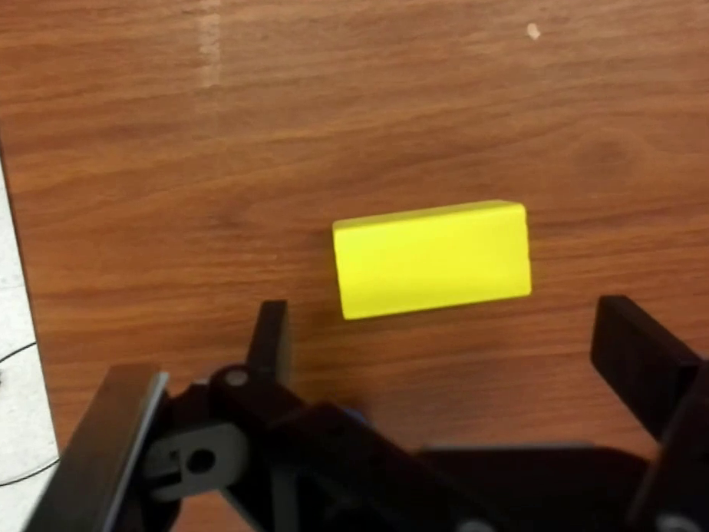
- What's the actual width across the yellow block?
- Approx. 32 millimetres
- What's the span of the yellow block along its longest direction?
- Approx. 59 millimetres
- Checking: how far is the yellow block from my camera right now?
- Approx. 177 millimetres
